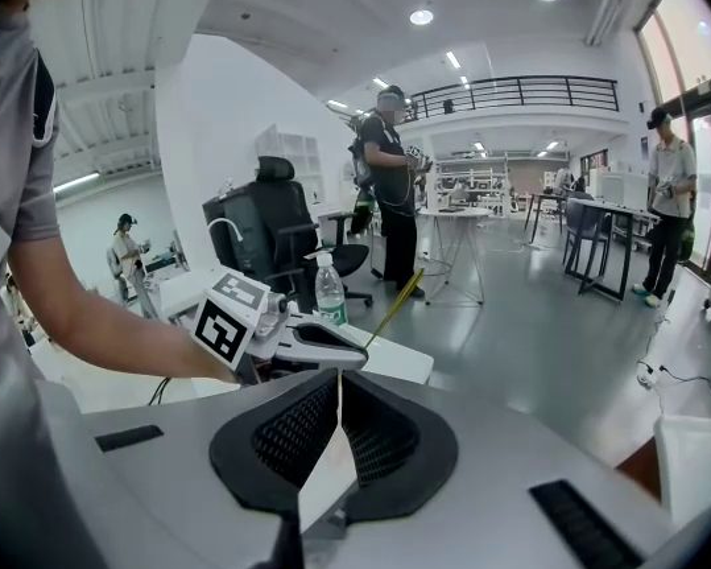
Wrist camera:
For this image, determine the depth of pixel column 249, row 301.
Close to 8in.
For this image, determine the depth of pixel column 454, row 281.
Close to 68in.
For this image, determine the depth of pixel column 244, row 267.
Close to 61in.
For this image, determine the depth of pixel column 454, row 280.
Close to 70in.
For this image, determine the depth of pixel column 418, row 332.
Close to 48in.
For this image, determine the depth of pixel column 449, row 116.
Close to 149in.
